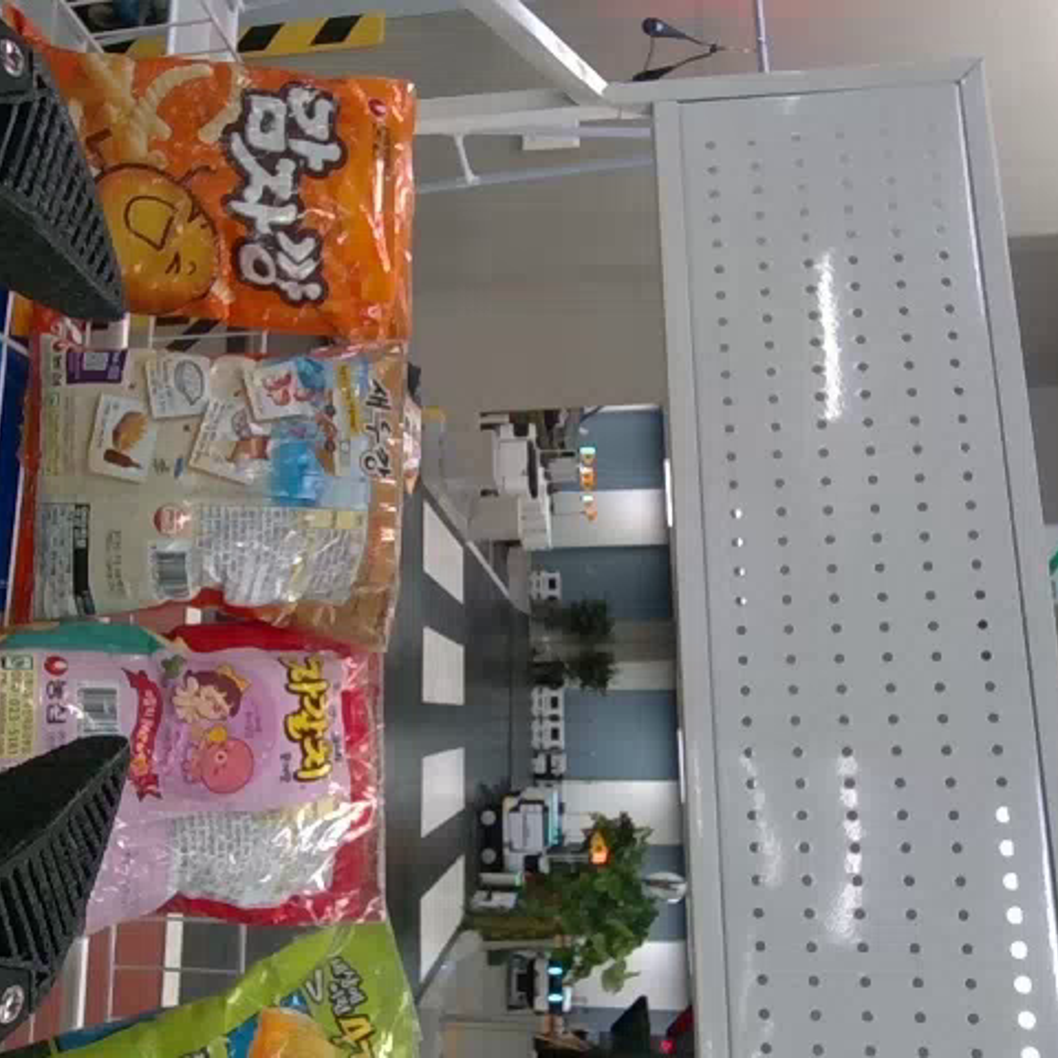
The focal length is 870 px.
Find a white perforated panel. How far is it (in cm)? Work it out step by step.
Pixel: (854, 552)
Edges: (676, 588), (1044, 553)
Size in the image = √((1044 − 676)² + (588 − 553)²) = 370 px
Actual size ≈ 19.4 cm
Distance = focal length × actual size / size in the image = 870 × 19.4 / 370 = 45.6 cm
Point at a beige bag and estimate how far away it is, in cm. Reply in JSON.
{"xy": [219, 474], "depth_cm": 43.4}
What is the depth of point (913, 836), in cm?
43.4
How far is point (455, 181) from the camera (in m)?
1.70
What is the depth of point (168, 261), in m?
0.47
